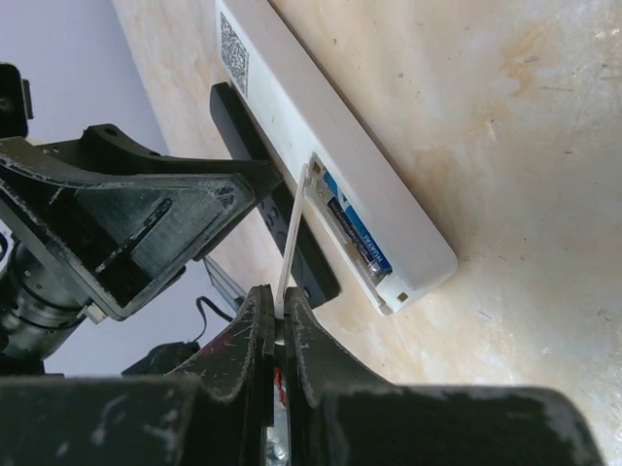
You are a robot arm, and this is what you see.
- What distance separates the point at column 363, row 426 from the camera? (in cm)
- 3.1 cm
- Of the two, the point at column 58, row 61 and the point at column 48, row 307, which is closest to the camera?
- The point at column 48, row 307
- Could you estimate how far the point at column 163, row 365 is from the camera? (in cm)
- 41.4 cm
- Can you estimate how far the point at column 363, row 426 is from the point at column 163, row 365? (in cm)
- 42.8 cm
